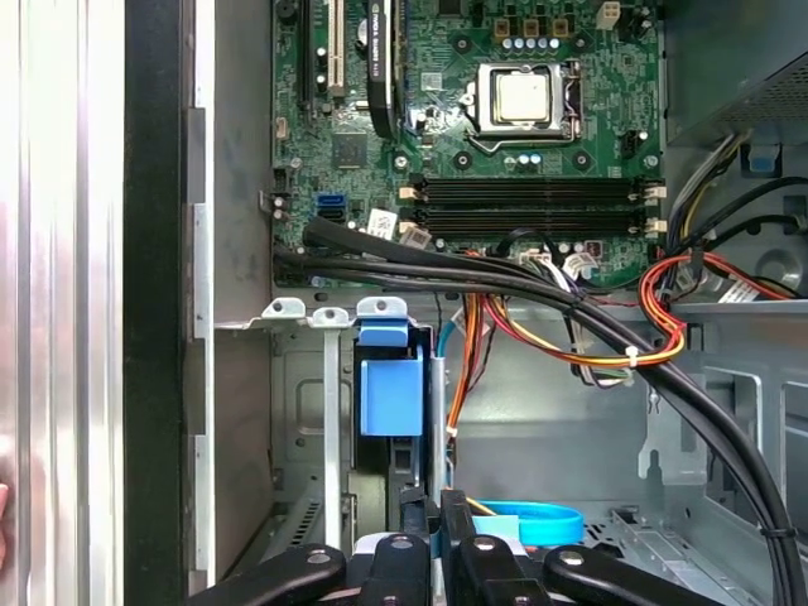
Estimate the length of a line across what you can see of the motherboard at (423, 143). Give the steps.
Actual size ~ 24.7 cm
Edge pixels: (273, 143), (662, 143)
Size in the image = 662 - 273 = 389 px
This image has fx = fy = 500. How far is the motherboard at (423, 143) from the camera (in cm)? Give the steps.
Distance from the camera = focal length * actual size / size in the image = 500 * 24.7 / 389 = 31.7 cm
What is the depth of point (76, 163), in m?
0.334
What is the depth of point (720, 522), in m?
0.261
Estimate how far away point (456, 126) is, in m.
0.315
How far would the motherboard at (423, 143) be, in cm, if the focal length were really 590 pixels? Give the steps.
Distance from the camera = focal length * actual size / size in the image = 590 * 24.7 / 389 = 37.5 cm
